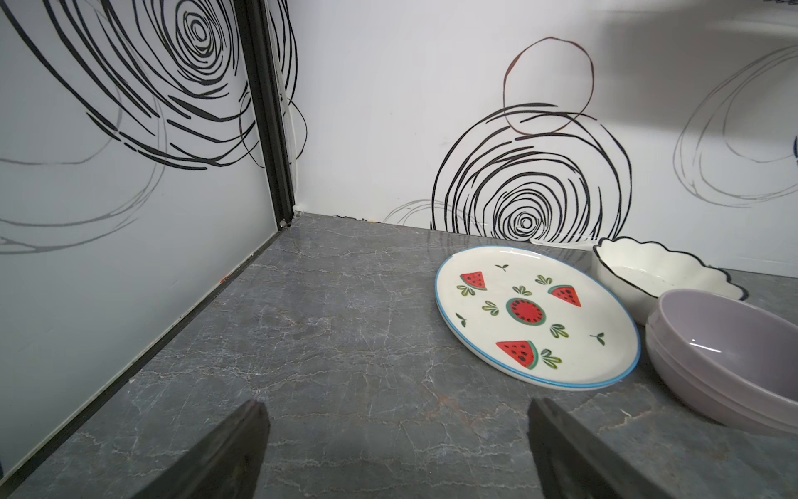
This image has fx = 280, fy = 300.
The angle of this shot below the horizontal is 32°.
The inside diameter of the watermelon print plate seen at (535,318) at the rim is 8 inches.
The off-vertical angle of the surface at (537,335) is 89°.
